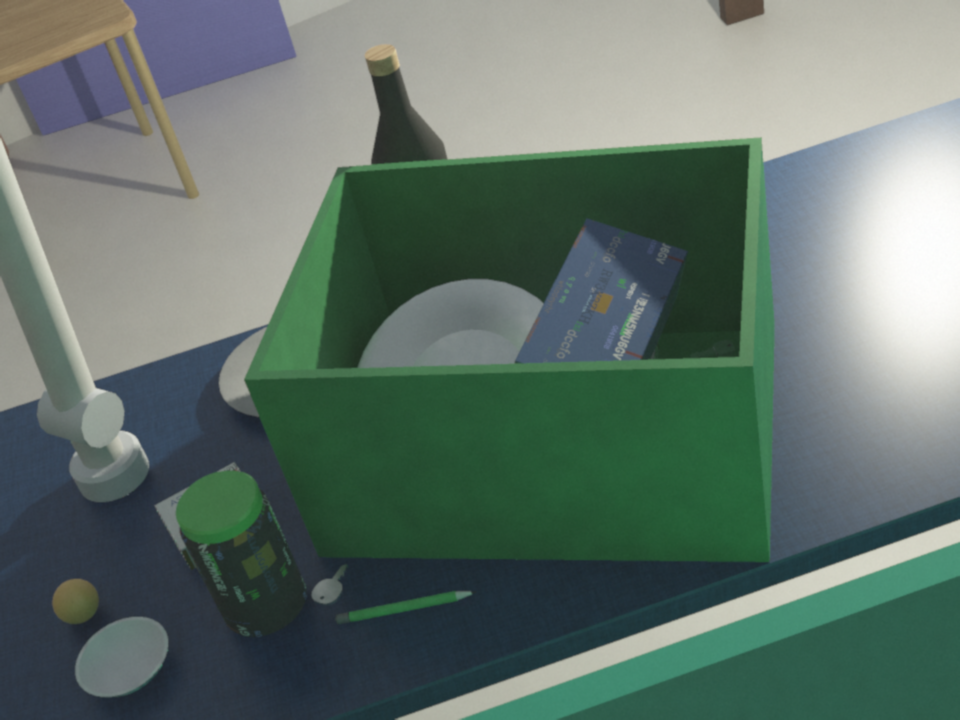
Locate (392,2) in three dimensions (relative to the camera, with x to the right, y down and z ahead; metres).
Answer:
(-0.243, -0.991, 3.692)

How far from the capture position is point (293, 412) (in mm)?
1081

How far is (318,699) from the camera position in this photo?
1.089 m

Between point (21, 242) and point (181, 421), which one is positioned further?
point (181, 421)

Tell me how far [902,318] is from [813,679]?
2.139 ft

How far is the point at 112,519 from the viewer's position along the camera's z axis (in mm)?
1298

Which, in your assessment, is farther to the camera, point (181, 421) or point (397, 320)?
point (181, 421)

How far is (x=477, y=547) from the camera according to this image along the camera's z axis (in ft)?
3.798

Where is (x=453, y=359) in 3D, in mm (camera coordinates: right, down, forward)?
(-25, 0, 1234)

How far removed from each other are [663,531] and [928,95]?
6.694 ft

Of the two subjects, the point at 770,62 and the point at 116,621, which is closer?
the point at 116,621

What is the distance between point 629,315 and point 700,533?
0.625 feet

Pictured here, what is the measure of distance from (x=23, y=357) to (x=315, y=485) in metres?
1.825

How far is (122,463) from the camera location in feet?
4.275

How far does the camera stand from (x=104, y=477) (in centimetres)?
129.5

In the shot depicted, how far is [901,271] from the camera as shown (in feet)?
4.405

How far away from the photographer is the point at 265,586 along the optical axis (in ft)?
3.642
